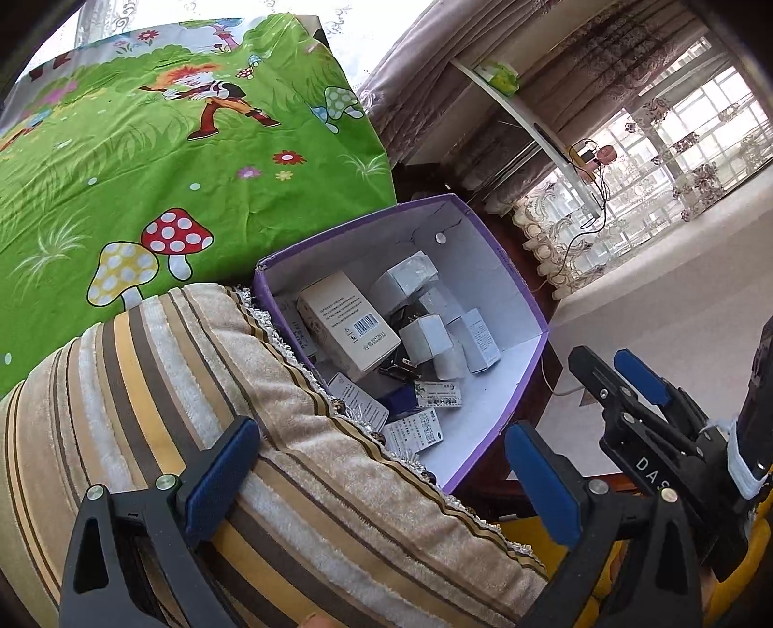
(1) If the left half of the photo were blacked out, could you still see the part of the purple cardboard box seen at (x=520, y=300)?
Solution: Yes.
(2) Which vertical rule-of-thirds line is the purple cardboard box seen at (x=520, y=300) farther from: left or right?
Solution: Left.
